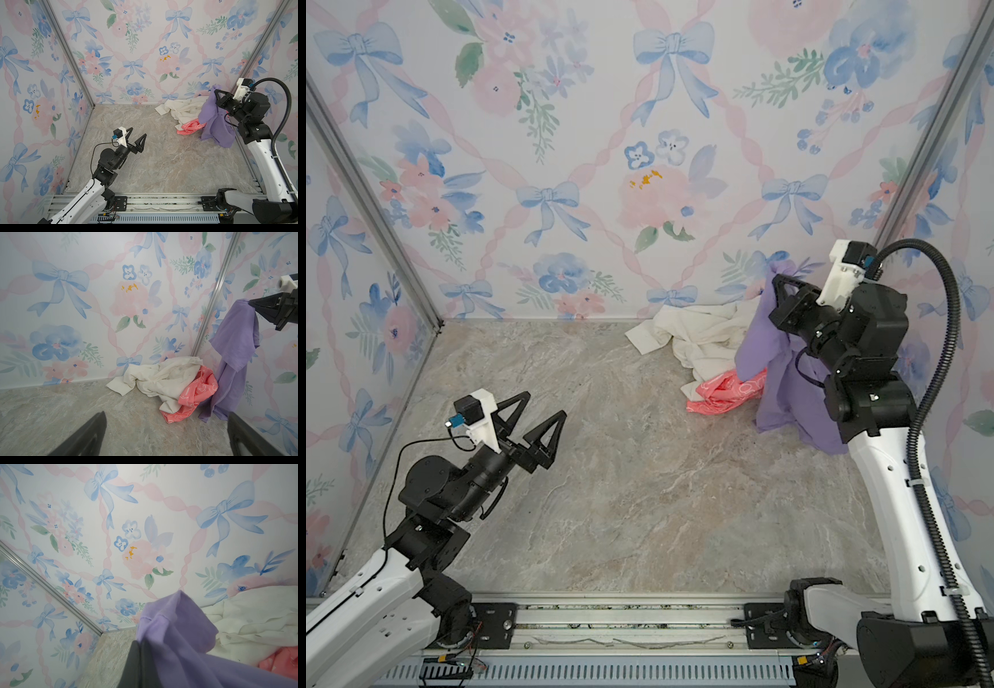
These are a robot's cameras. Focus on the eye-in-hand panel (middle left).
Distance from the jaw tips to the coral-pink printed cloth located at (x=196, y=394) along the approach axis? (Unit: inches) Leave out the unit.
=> 11.1
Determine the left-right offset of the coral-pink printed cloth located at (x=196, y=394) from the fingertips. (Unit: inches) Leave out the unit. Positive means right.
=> +4.7
